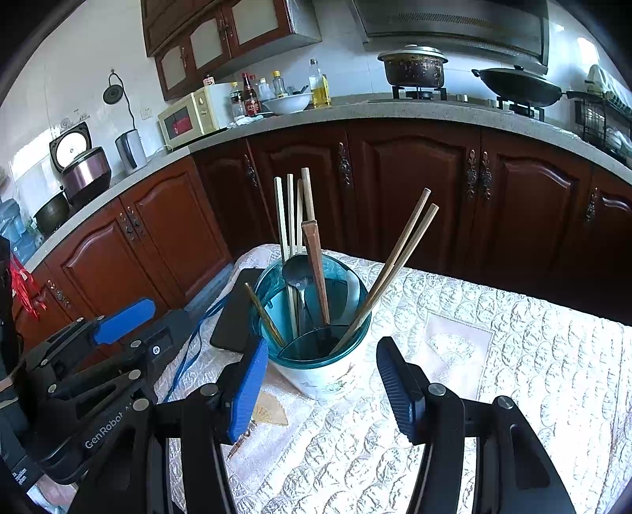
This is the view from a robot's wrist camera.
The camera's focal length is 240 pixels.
(1) Find the depth of the metal spoon. Give it in centimeters. Round it. Number only.
Solution: 25
(2) Between the surface at (398, 460) and the surface at (257, 150), which is nearer the lens?
Solution: surface at (398, 460)
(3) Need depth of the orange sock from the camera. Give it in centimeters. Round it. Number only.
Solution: Orange sock not visible
(4) How much extra depth does the black phone seen at (237, 312) have over the surface at (259, 436)? Give it in centimeters. Round it. Number only.
Solution: 15
